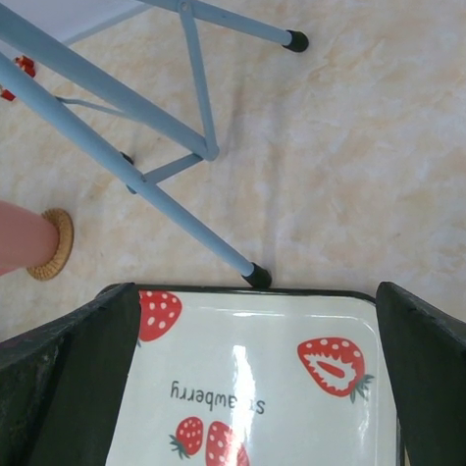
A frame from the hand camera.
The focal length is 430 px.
the depth at the white strawberry tray @ (245, 348)? Round it. Write numbers in words. -> thirty-nine centimetres
How should I move, left or right, to get my gripper in line with the white strawberry tray @ (245, 348)? -> left
